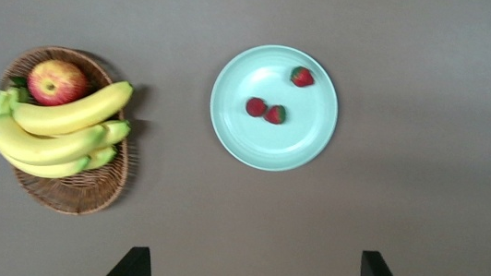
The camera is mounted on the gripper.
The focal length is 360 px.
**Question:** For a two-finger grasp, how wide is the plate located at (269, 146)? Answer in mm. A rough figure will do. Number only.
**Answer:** 200

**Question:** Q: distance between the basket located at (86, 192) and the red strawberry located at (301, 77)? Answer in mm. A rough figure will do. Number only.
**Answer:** 422

